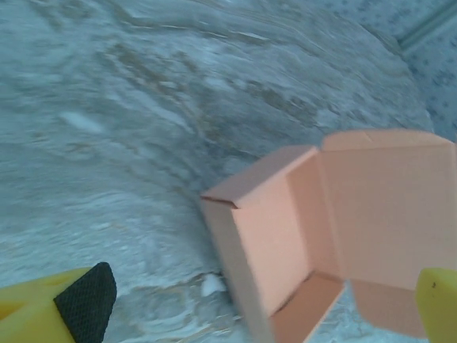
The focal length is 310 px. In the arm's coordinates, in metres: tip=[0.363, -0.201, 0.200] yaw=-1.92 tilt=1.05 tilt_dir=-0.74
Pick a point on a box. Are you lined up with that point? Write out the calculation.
Box: pixel (381, 205)
Going straight down, the gripper lands at: (125, 310)
Offset right in the picture ≈ 0.158 m
Offset up in the picture ≈ 0.078 m
Picture right, in the arm's axes = (cos(yaw), sin(yaw)) = (cos(-1.92), sin(-1.92)) = (-0.342, -0.940)
Picture up, in the arm's axes = (-sin(yaw), cos(yaw)) = (0.940, -0.342)
Move = offset right × picture right + offset up × picture up = 0.158 × (-0.342, -0.940) + 0.078 × (0.940, -0.342) = (0.019, -0.175) m
New position = tip + move = (0.363, -0.201) + (0.019, -0.175) = (0.382, -0.376) m
Length of the move = √(0.019² + (-0.175)²) = 0.176 m
Lined up (within 0.02 m)? 0.176 ≥ 0.02, so no
